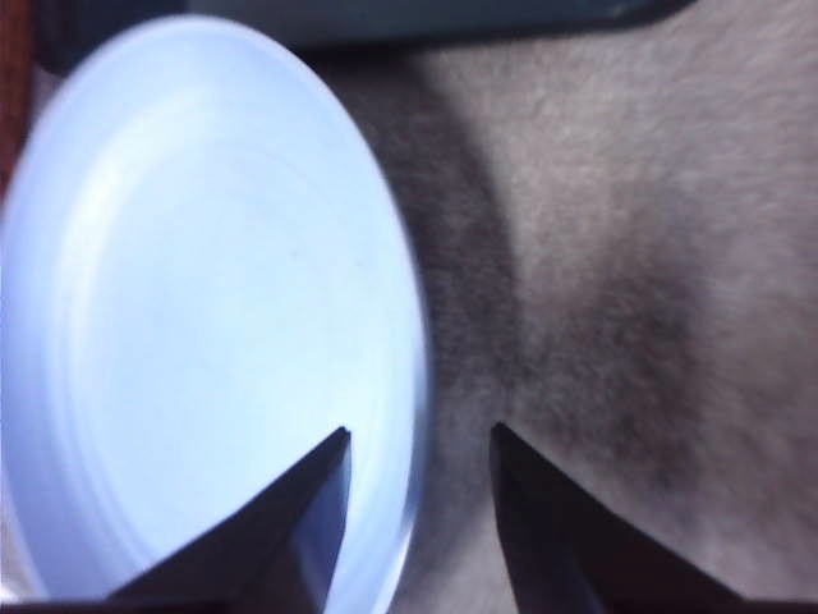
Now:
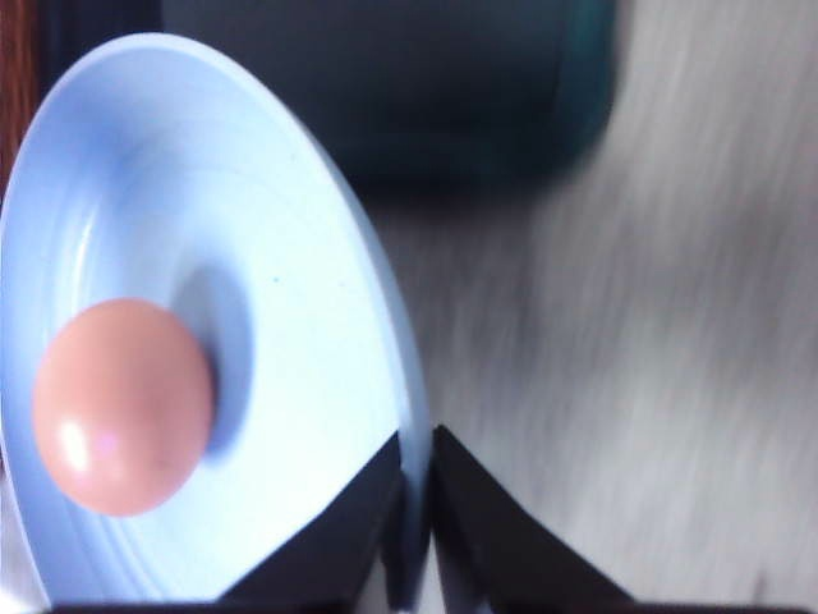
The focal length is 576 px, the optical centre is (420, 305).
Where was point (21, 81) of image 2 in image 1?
out of view
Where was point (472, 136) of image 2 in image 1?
out of view
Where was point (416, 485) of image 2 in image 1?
on the gripper
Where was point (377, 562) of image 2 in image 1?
on the gripper
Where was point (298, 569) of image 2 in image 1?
on the gripper
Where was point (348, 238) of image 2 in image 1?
moved
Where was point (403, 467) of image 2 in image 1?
on the gripper
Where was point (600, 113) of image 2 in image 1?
out of view
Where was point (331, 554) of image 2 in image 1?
on the gripper
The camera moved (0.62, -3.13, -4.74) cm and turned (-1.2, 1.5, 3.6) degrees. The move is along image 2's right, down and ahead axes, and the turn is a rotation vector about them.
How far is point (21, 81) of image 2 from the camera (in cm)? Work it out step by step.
Match in image 1: out of view, so can't triangulate
Estimated depth ~ 27.4 cm
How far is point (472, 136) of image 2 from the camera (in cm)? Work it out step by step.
Match in image 1: out of view, so can't triangulate
Estimated depth ~ 16.8 cm
